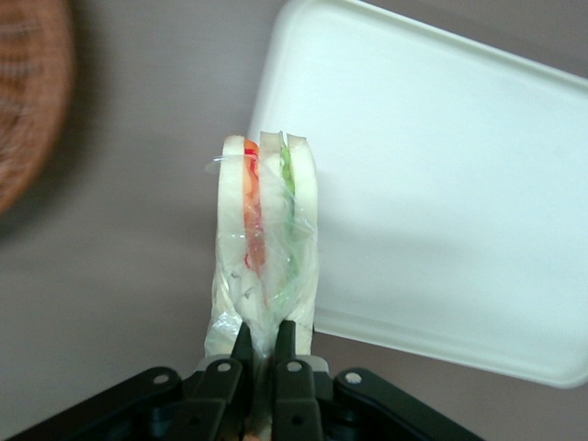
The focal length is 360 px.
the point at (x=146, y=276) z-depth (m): 0.309
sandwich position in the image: (x=265, y=243)
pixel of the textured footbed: no textured footbed in this image
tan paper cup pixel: can't see any tan paper cup
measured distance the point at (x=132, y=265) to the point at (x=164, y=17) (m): 0.200
